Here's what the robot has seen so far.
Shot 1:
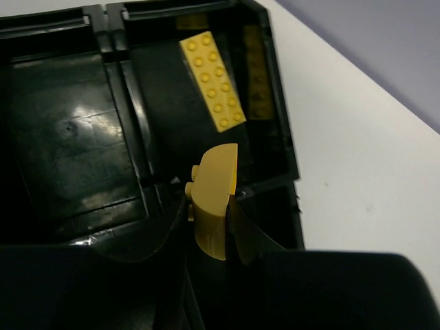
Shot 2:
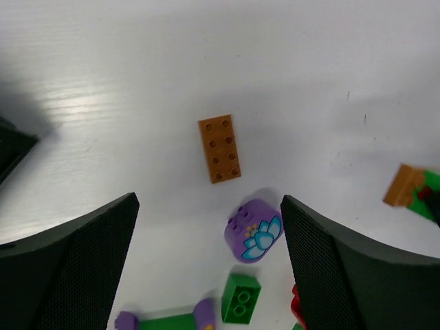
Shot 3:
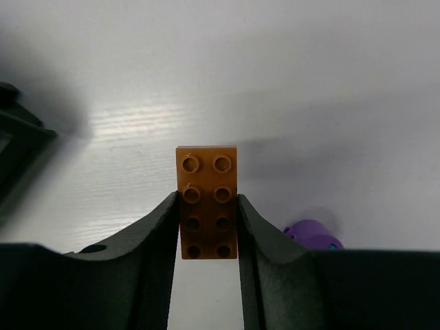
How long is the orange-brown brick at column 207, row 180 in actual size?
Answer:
about 5.8 centimeters
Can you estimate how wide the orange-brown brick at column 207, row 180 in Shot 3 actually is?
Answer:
about 2.8 centimeters
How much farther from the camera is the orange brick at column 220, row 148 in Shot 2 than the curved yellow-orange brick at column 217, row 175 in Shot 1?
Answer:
11.6 centimeters
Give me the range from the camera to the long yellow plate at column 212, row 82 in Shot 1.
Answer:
about 25.8 centimeters
